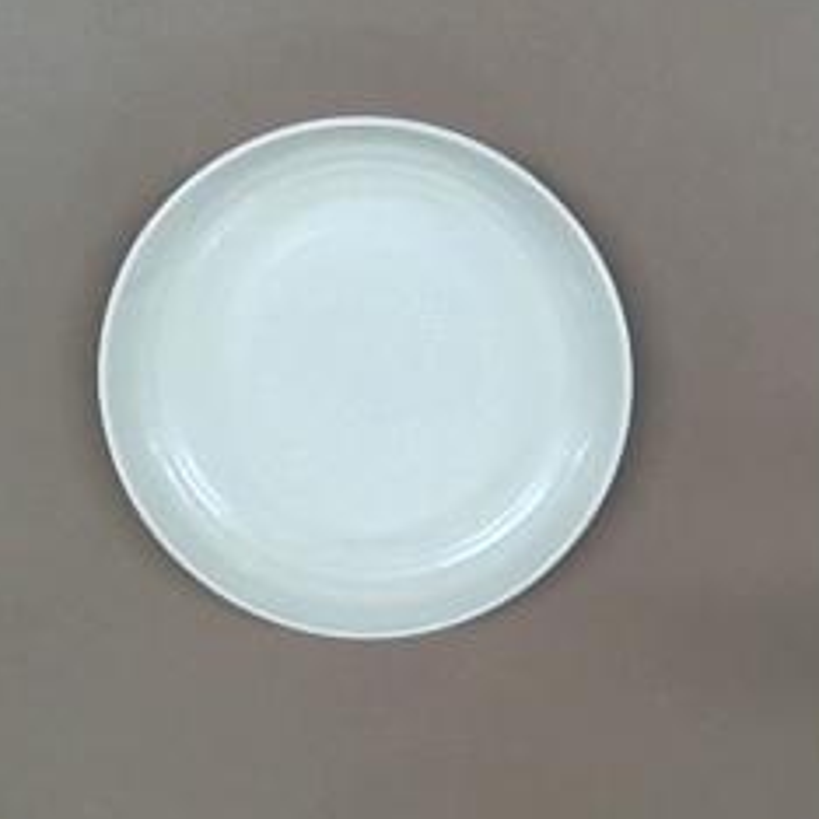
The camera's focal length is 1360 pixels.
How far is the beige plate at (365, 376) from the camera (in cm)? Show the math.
True span ≈ 20.0 cm
Edges: (177, 189), (553, 566)
Span in the image = √((553 - 177)² + (566 - 189)²) = 532 px
Depth = focal length × true span / span in the image = 1360 × 20.0 / 532 = 51.1 cm
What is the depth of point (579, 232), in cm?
49.6
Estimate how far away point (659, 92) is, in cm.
51.1
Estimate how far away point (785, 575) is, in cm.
54.5
